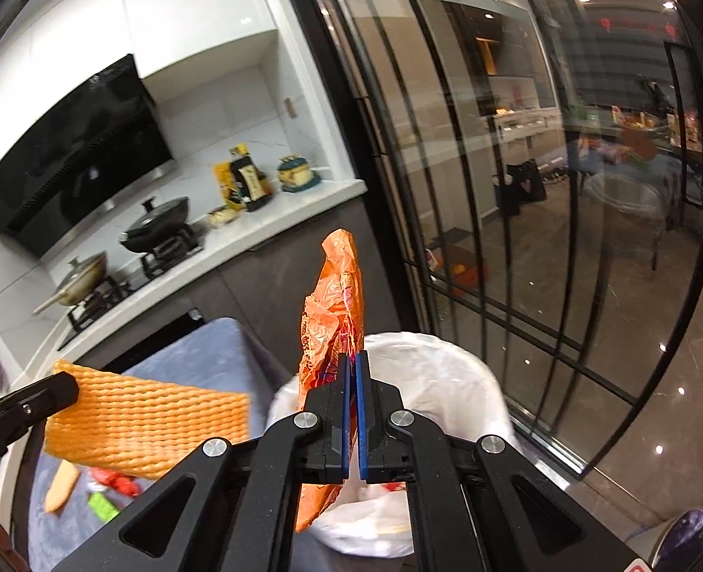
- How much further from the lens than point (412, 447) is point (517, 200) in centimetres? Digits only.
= 41.6
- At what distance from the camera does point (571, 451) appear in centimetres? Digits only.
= 58.7
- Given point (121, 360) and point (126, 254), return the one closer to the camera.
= point (121, 360)
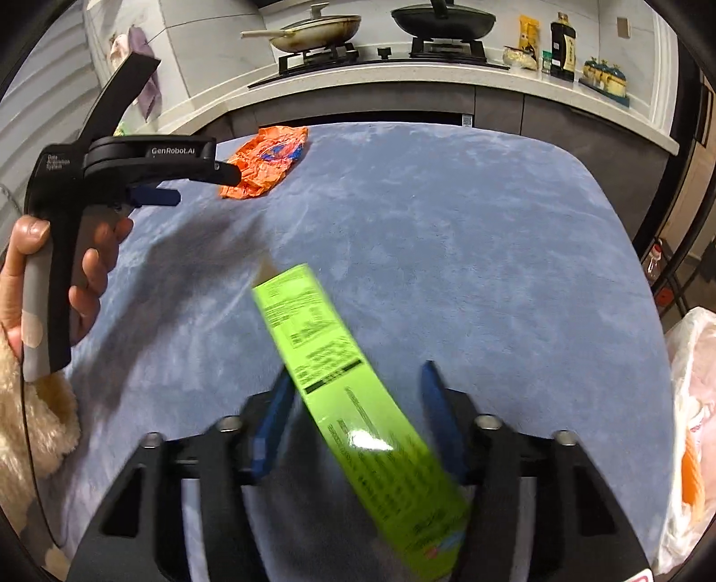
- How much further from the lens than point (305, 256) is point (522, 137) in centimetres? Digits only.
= 9.9
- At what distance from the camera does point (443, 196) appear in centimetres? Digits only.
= 21.7
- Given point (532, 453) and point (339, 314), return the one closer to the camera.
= point (532, 453)
